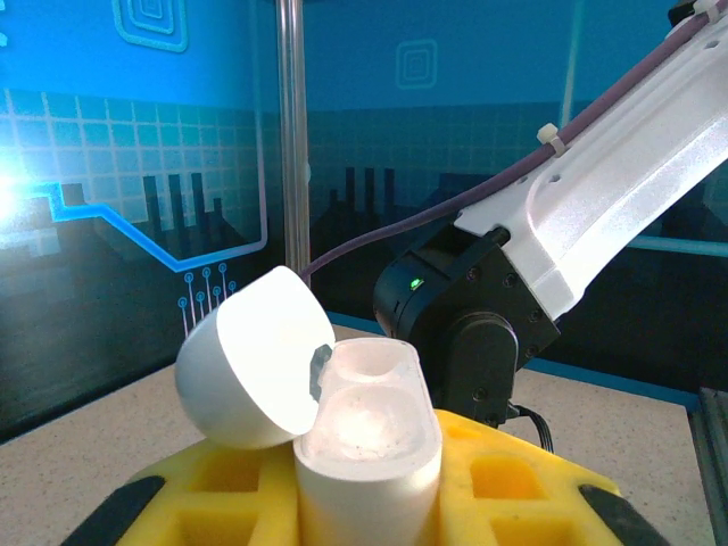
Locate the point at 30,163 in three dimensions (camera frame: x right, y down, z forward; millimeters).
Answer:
(-402, -131, 527)

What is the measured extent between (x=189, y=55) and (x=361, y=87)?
29.3cm

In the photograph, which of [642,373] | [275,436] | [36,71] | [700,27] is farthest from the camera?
[642,373]

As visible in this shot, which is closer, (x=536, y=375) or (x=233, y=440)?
(x=233, y=440)

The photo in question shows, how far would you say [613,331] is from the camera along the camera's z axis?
683 millimetres

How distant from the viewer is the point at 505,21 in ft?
2.173

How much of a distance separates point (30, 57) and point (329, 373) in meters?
0.641

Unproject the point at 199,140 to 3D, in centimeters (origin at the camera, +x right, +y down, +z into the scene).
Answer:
(-27.1, -21.8, 72.8)

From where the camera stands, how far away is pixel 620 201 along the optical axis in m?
0.197

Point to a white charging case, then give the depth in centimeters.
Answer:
(370, 427), 6.6 centimeters

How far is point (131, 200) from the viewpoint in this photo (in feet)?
2.107

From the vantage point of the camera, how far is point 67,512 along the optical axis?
419 millimetres

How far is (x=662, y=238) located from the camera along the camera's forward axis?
623mm

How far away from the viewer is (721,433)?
53.4cm

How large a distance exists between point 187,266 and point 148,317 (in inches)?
4.09

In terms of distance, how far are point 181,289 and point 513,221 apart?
661mm

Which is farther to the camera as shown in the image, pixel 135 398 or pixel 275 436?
pixel 135 398

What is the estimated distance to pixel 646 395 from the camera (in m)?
0.646
